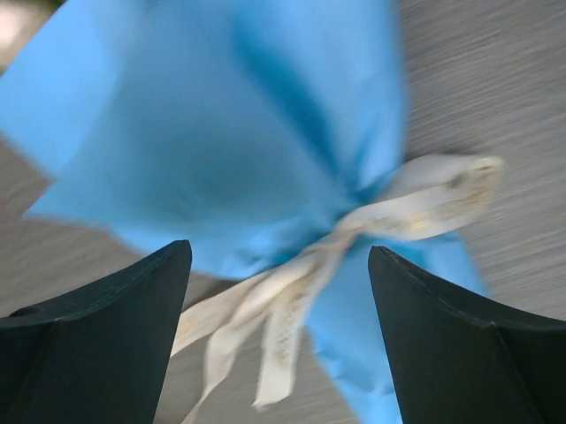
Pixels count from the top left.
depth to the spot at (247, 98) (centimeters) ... 17
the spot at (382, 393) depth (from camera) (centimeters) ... 20
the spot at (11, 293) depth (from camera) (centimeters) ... 29
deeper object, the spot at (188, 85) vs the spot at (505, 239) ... spot at (505, 239)
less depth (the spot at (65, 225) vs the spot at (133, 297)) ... spot at (133, 297)
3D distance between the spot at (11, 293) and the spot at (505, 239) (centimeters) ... 39
